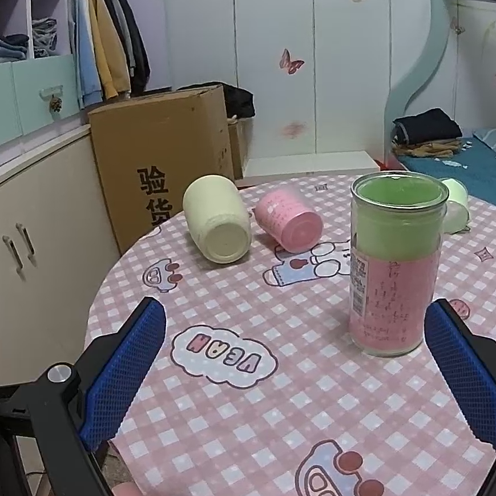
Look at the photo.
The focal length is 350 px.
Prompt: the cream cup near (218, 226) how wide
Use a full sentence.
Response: The cream cup near (218, 226) is approximately 7 cm in width.

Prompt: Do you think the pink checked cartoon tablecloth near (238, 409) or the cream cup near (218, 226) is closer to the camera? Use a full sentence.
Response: Looking at the pink checked cartoon tablecloth near (238, 409) and the cream cup near (218, 226), what sits nearer the lens is the pink checked cartoon tablecloth.

